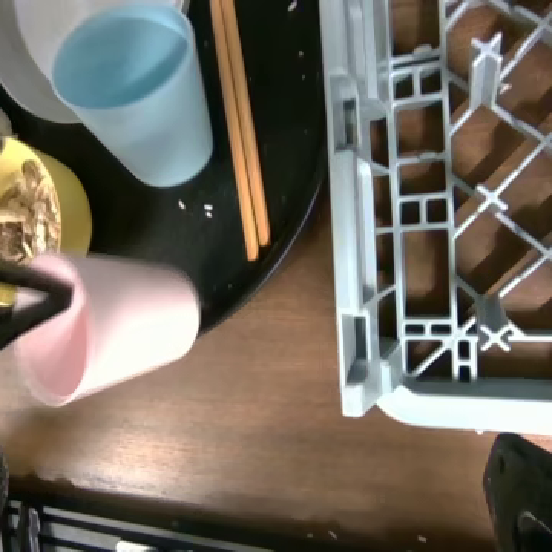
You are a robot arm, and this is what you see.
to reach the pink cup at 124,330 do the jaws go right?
No.
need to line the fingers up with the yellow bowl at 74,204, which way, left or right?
Left, judging by the image.
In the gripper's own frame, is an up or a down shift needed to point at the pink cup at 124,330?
You'd move down.
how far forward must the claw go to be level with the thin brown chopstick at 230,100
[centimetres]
The thin brown chopstick at 230,100 is 26.1 centimetres ahead.
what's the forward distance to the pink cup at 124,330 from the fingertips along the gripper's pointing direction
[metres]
0.159 metres or so.
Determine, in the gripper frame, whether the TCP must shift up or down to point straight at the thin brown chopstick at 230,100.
Shift up.
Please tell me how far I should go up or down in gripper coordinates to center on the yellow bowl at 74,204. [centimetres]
It's 3.0 centimetres down.
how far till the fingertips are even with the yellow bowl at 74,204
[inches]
Something like 10.6 inches.
